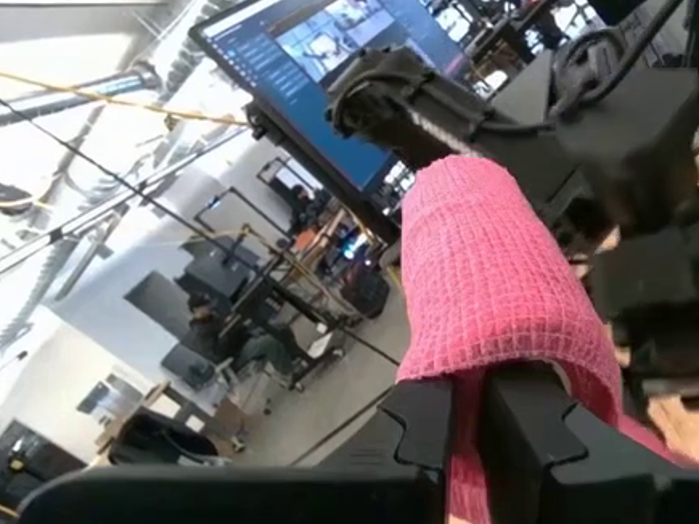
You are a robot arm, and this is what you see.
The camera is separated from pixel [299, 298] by 464 centimeters.
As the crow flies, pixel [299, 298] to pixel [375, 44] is 355 centimeters.
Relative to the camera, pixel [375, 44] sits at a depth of 122 centimeters.
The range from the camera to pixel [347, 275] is 458 centimeters.
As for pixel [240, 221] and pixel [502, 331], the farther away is pixel [240, 221].
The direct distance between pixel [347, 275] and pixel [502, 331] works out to 450 centimeters.
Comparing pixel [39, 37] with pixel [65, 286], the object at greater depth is pixel [65, 286].
